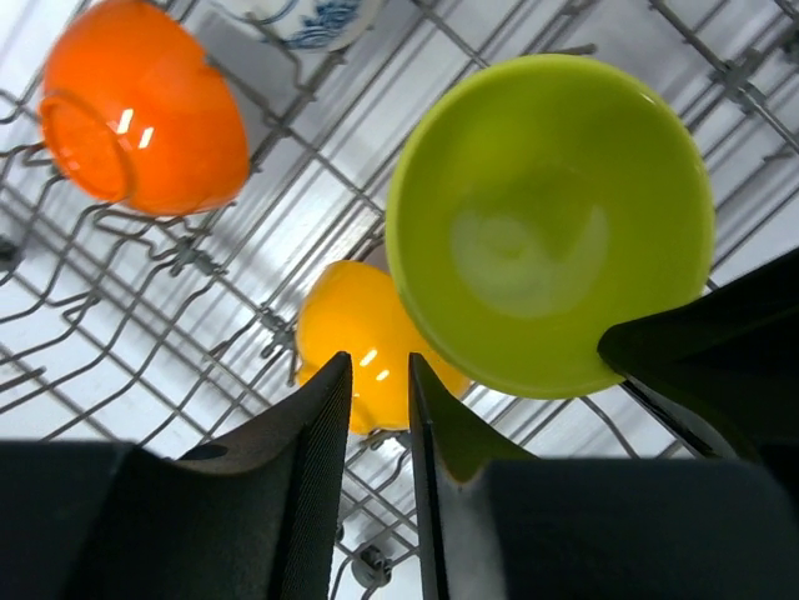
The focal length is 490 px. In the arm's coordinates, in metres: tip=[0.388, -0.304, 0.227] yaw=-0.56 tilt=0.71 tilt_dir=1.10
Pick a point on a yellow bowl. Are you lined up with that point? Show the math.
Yellow bowl: pixel (353, 313)
Spot straight below the gripper: (402, 304)
Gap right in the image ≈ -0.025 m
Gap up in the image ≈ -0.005 m
Image right, in the arm's axes = (cos(yaw), sin(yaw)) = (cos(-0.56), sin(-0.56)) = (0.847, -0.531)
Image up, in the arm's axes = (-sin(yaw), cos(yaw)) = (0.531, 0.847)
Move = gap right · image right + gap up · image up = -0.025 · (0.847, -0.531) + (-0.005) · (0.531, 0.847) = (-0.024, 0.009) m
New position = tip + move = (0.388, -0.304) + (-0.024, 0.009) = (0.364, -0.295) m
Distance to move = √((-0.024)² + 0.009²) = 0.026 m
Lined up (within 0.02 m)? 0.026 ≥ 0.02, so no
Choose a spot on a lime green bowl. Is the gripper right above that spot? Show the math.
Lime green bowl: pixel (551, 219)
Spot straight below the gripper: (402, 304)
Gap right in the image ≈ 0.062 m
Gap up in the image ≈ 0.042 m
Image right, in the arm's axes = (cos(yaw), sin(yaw)) = (cos(-0.56), sin(-0.56)) = (0.847, -0.531)
Image up, in the arm's axes = (-sin(yaw), cos(yaw)) = (0.531, 0.847)
Move = gap right · image right + gap up · image up = 0.062 · (0.847, -0.531) + 0.042 · (0.531, 0.847) = (0.075, 0.003) m
New position = tip + move = (0.388, -0.304) + (0.075, 0.003) = (0.463, -0.301) m
Distance to move = √(0.075² + 0.003²) = 0.075 m
Lined up (within 0.02 m)? 0.075 ≥ 0.02, so no
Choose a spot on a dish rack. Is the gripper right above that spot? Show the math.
Dish rack: pixel (147, 328)
Spot straight below the gripper: (402, 304)
Gap right in the image ≈ -0.212 m
Gap up in the image ≈ -0.044 m
Image right, in the arm's axes = (cos(yaw), sin(yaw)) = (cos(-0.56), sin(-0.56)) = (0.847, -0.531)
Image up, in the arm's axes = (-sin(yaw), cos(yaw)) = (0.531, 0.847)
Move = gap right · image right + gap up · image up = -0.212 · (0.847, -0.531) + (-0.044) · (0.531, 0.847) = (-0.203, 0.075) m
New position = tip + move = (0.388, -0.304) + (-0.203, 0.075) = (0.185, -0.229) m
Distance to move = √((-0.203)² + 0.075²) = 0.216 m
Lined up (within 0.02 m)? 0.216 ≥ 0.02, so no
